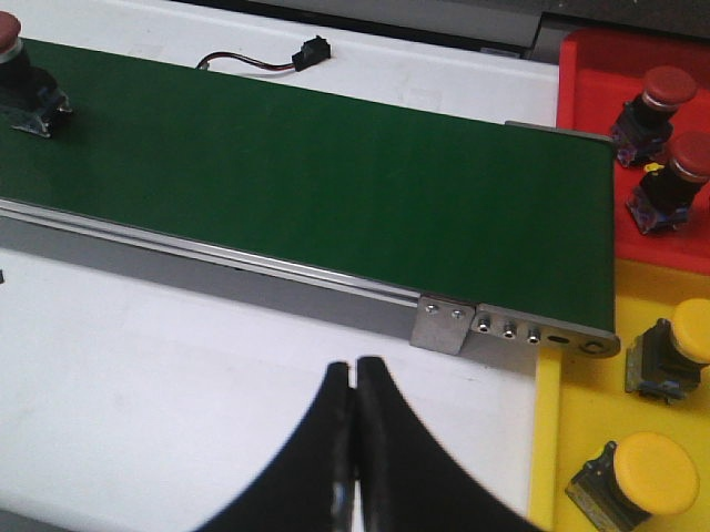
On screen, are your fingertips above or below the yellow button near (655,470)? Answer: Above
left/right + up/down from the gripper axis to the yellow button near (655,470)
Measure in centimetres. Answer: Right: 13.8 cm, down: 11.5 cm
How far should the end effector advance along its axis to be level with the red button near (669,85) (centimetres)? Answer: About 32.4 cm
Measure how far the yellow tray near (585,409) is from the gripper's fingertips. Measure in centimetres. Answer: About 28.2 cm
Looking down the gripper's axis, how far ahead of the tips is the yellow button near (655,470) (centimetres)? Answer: About 10.9 cm
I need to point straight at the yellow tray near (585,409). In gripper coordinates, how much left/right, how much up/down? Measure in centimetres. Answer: Right: 14.4 cm, down: 14.4 cm
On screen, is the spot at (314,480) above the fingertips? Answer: No
